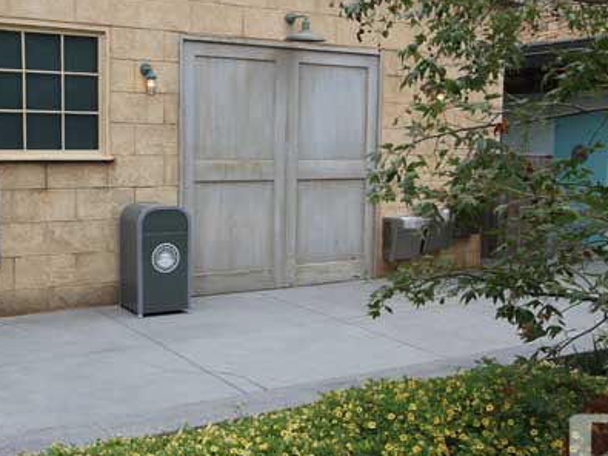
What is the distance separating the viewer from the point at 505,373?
12.8 feet

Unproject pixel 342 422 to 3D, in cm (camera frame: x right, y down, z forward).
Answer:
(18, 92, 360)

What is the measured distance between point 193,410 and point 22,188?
9.97 feet

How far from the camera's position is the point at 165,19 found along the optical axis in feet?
22.2

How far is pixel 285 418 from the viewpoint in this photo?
3750mm

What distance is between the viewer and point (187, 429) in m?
3.79

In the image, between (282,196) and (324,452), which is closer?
(324,452)

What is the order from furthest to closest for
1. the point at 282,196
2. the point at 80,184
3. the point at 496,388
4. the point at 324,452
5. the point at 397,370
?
the point at 282,196, the point at 80,184, the point at 397,370, the point at 496,388, the point at 324,452

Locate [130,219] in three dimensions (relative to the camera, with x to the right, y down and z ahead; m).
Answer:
(-1.51, -0.07, 6.48)

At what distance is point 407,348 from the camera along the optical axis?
5805 mm

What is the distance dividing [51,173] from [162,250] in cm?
117

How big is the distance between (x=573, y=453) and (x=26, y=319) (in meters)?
4.69

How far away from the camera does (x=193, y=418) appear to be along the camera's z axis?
4022mm

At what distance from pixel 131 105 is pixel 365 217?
2.93 metres

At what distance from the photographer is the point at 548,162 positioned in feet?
11.2

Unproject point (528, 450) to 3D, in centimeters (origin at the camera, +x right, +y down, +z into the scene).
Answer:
(97, 96, 340)

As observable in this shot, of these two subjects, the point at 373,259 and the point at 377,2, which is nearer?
the point at 377,2

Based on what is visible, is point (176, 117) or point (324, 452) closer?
point (324, 452)

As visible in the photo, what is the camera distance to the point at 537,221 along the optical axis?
3.32 metres

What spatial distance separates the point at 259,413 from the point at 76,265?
10.1 ft

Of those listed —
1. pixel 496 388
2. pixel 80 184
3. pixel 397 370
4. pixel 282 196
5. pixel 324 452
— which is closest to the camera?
pixel 324 452

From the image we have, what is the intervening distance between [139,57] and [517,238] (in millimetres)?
4350

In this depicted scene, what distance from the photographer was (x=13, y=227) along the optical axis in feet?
20.4
